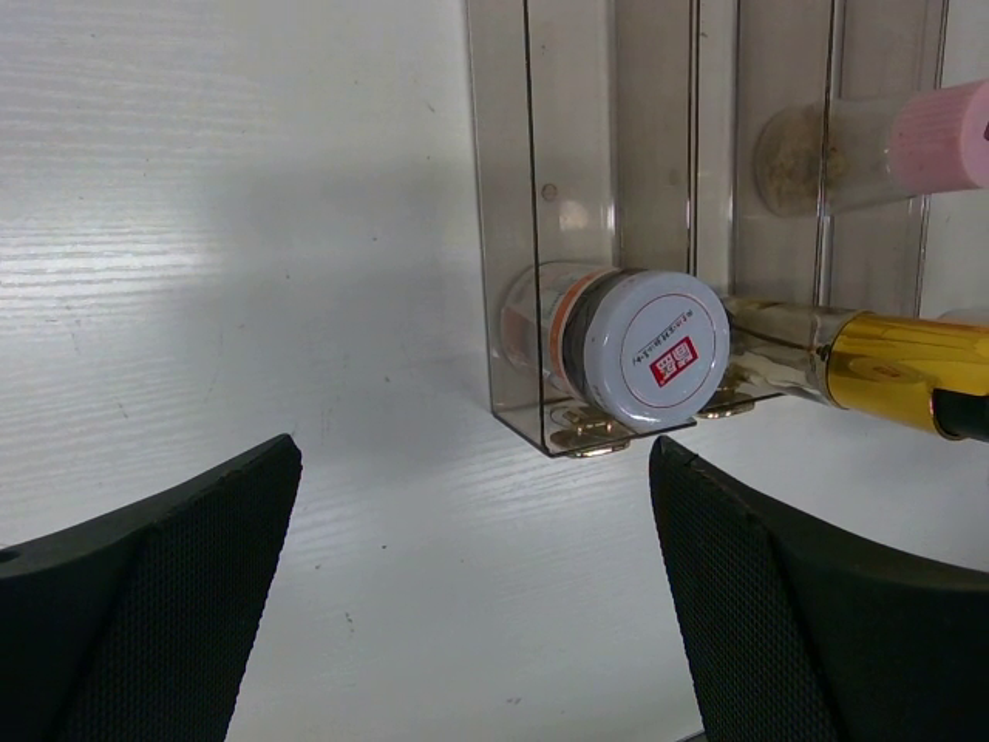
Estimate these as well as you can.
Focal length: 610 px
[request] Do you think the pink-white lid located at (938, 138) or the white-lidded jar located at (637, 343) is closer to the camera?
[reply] white-lidded jar
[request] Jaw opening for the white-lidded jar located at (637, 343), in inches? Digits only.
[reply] 2.2
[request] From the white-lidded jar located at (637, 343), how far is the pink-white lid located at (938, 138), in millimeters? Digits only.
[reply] 175
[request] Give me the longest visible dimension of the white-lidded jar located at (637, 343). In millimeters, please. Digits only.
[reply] 105
